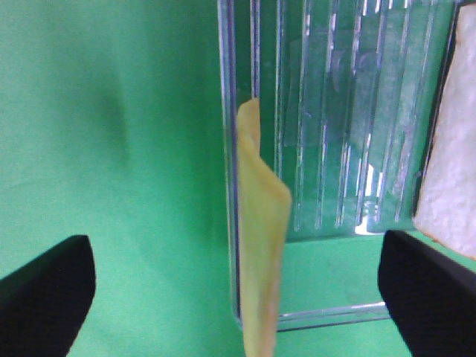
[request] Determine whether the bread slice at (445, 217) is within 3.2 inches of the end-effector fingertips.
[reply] no
